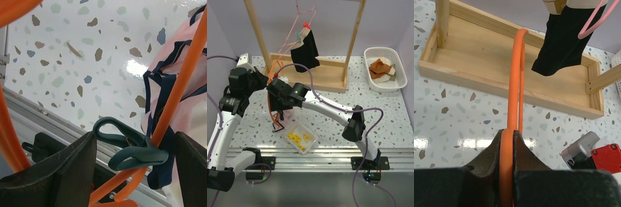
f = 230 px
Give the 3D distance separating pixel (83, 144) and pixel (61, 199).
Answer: 0.038m
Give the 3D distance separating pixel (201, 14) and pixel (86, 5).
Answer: 0.168m
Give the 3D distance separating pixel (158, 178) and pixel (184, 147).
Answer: 0.046m
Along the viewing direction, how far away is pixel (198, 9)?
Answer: 0.272m
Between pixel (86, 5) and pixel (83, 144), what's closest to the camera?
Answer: Pixel (83, 144)
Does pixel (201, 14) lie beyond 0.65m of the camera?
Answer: No
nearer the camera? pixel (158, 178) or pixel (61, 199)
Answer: Pixel (61, 199)
